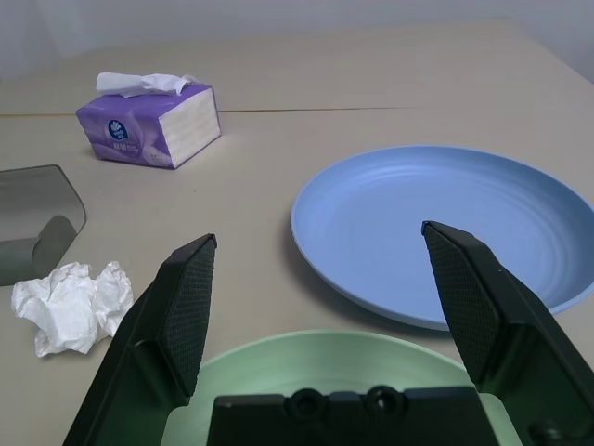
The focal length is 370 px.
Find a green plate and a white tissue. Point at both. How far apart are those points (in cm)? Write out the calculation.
Green plate: at (322, 360), depth ≈ 18.8 cm
White tissue: at (77, 310), depth ≈ 19.3 cm
Difference in the image plane ≈ 13.3 cm
Depth difference = 19.3 - 18.8 = 0.5 cm
Total distance = sqrt(difference in the image plane^2 + depth difference^2) = sqrt(13.3^2 + 0.5^2) = 13.3 cm
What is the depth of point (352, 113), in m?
0.479
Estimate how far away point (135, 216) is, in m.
0.320
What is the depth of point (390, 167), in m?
0.312
